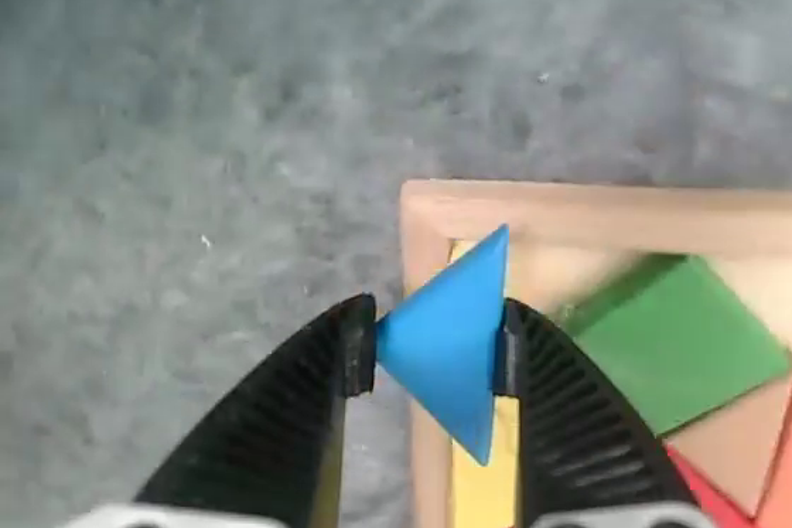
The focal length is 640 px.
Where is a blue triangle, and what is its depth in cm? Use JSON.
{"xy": [439, 339], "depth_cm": 12.0}
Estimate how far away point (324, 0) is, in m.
0.12
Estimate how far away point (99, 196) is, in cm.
14.7
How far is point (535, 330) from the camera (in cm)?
11.7
